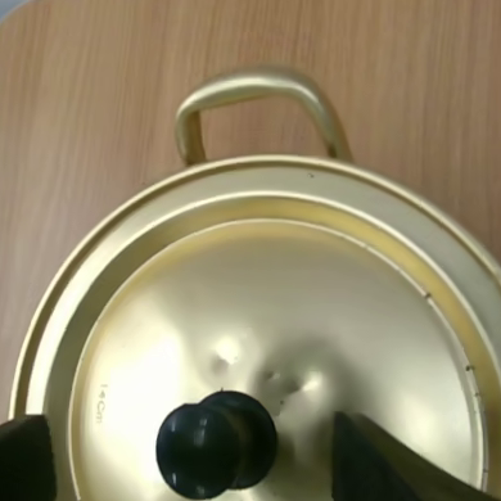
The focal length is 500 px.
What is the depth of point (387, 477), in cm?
8.3
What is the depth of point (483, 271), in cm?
13.2
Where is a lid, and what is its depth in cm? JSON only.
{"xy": [339, 323], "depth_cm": 14.7}
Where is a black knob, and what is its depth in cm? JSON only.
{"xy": [213, 445], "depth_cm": 12.0}
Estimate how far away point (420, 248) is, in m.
0.14
